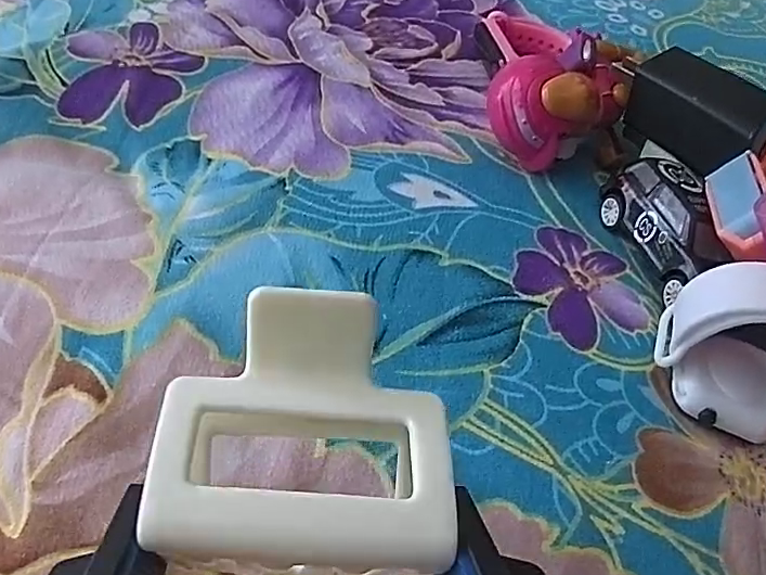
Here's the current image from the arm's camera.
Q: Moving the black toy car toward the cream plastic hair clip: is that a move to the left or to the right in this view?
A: left
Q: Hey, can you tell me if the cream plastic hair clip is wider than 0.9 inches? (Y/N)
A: Y.
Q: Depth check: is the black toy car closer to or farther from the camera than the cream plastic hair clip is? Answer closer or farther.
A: farther
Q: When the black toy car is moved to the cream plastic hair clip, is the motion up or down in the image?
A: down
